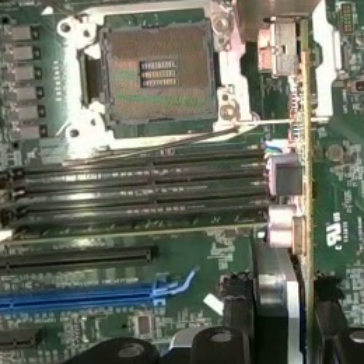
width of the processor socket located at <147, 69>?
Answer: 6.0cm
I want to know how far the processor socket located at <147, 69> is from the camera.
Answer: 29.1cm
